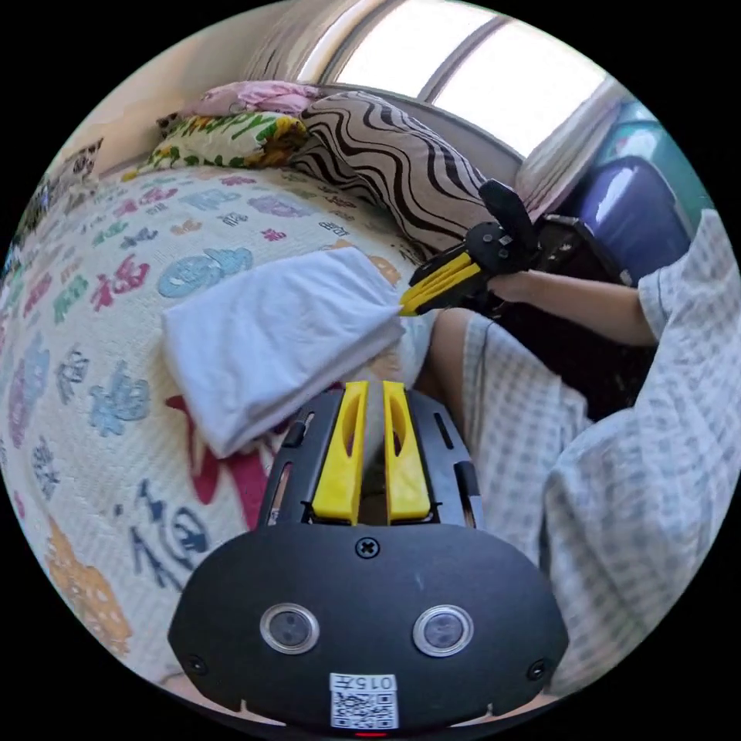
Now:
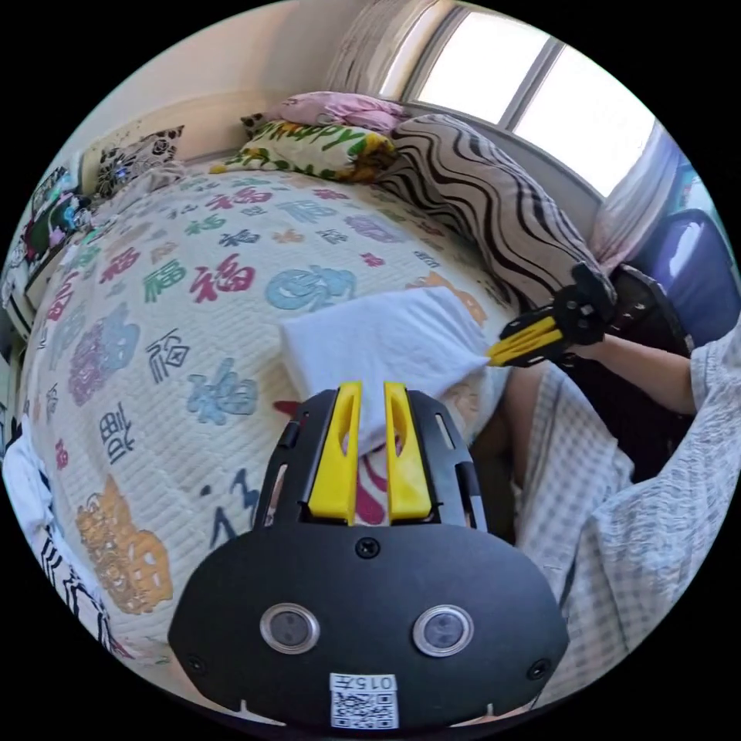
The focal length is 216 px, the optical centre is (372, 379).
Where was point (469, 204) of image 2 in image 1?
[379, 171]
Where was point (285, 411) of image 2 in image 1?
[176, 407]
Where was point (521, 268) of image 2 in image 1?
[435, 226]
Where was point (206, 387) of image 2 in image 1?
[103, 397]
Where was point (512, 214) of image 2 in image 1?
[424, 176]
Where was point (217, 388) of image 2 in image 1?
[113, 396]
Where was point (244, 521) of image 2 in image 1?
[155, 537]
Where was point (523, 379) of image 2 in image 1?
[447, 332]
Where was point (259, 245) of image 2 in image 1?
[157, 241]
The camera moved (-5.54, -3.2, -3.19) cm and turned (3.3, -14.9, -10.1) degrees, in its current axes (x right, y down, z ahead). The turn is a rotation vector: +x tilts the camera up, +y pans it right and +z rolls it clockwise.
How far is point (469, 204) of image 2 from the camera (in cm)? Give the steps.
Match in image 1: (379, 171)
Lens distortion: too large to triangulate
Depth by eye ≈ 51.9 cm
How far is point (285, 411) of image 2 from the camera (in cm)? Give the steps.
Match in image 1: (176, 407)
Lens distortion: too large to triangulate
Depth by eye ≈ 25.9 cm
